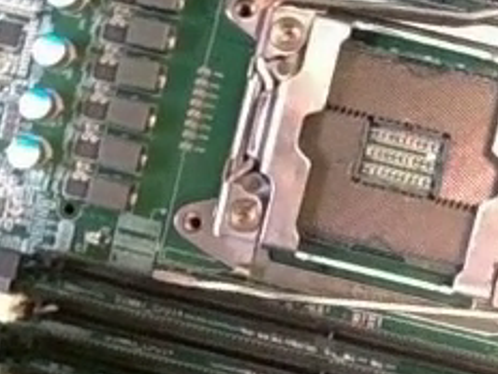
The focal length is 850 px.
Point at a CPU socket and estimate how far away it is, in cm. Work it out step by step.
Location: (389, 160)
Endpoints: (369, 300), (418, 7)
Size in the image = sqrt((418 - 369)^2 + (300 - 7)^2) = 297 px
Physical size: about 7.4 cm
Depth = focal length * physical size / size in the image = 850 * 7.4 / 297 = 21.2 cm
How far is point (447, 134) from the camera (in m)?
0.211
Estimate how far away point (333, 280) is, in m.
0.212
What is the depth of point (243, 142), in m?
0.210
